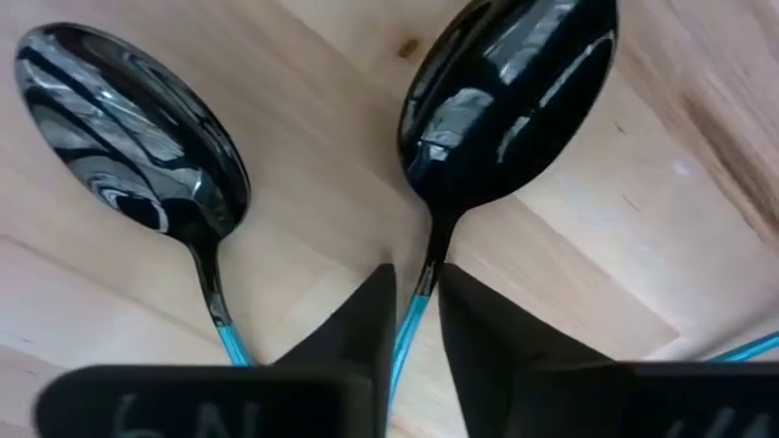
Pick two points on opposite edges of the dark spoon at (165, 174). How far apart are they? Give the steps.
Physical size ≈ 2.6 cm
Endpoints: (122, 212), (222, 127)
Size in the image = √((222 − 122)² + (212 − 127)²) = 131 px
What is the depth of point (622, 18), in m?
0.07
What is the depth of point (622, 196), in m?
0.09
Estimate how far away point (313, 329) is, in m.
0.11
